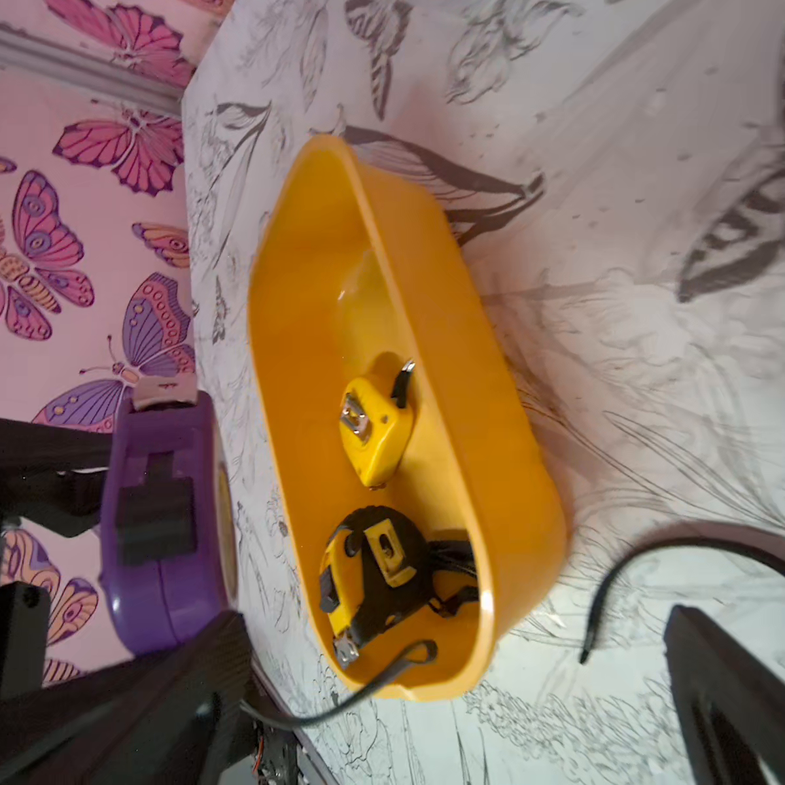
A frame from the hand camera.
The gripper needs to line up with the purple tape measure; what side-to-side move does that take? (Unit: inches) Around 3.2in to the left.
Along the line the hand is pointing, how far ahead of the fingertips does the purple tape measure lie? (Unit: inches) About 1.1in along the axis.
